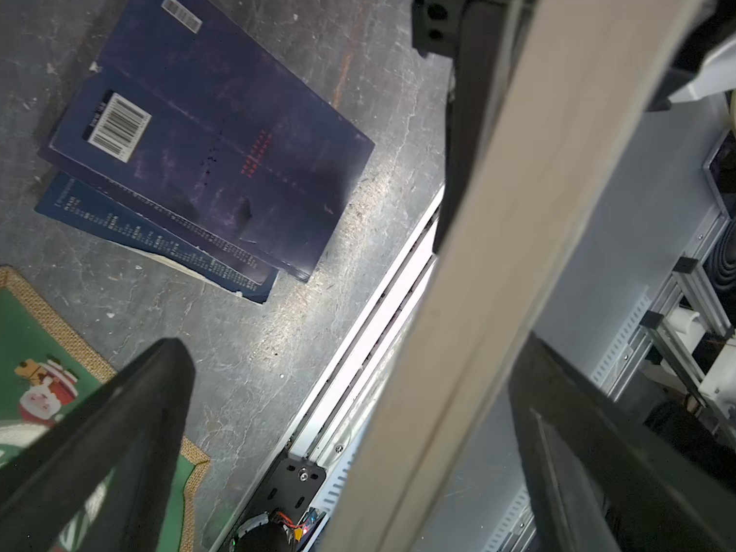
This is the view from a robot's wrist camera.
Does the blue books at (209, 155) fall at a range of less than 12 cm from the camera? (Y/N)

N

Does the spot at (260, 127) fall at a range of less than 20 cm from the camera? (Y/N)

N

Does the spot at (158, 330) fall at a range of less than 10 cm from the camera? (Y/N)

N

